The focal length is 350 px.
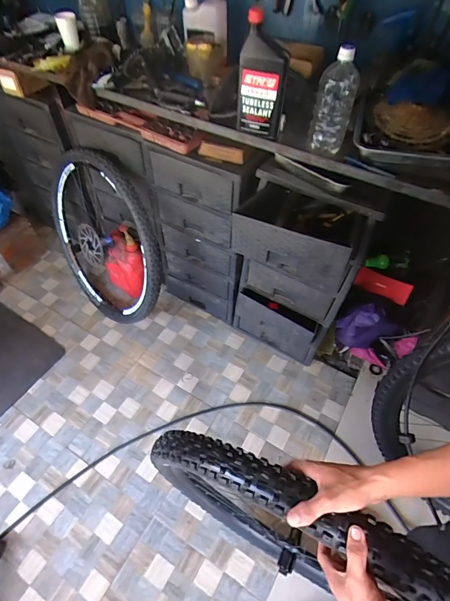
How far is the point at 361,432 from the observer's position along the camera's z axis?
1287 mm

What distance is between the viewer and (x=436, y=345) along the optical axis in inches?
35.23

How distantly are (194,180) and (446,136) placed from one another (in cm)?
65.6

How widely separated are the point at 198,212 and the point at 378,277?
2.245 feet

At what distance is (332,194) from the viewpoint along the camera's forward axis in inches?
35.91

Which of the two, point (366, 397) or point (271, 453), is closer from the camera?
point (271, 453)

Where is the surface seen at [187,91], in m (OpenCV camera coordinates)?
(-0.104, -0.578, 0.970)

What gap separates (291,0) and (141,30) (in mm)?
520

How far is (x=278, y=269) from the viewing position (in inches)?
46.70

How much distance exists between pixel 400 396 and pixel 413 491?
1.995ft

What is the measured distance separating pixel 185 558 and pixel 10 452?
698mm

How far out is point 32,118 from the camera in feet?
4.260

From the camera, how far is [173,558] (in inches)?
41.88

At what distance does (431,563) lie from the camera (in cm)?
49.7

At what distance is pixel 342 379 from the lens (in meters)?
1.415

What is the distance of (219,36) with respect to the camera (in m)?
1.054

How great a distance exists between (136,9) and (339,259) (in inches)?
43.34

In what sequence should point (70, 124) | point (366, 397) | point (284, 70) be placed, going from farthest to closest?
point (366, 397)
point (70, 124)
point (284, 70)

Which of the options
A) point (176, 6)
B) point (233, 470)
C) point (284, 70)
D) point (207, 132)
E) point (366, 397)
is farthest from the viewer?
point (366, 397)

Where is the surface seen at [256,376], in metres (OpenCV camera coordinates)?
(0.126, 0.305, 1.429)

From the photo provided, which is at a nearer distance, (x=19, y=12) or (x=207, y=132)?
(x=207, y=132)

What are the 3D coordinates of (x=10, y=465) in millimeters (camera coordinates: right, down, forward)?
(-736, 565, 1199)

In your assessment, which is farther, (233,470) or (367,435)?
(367,435)
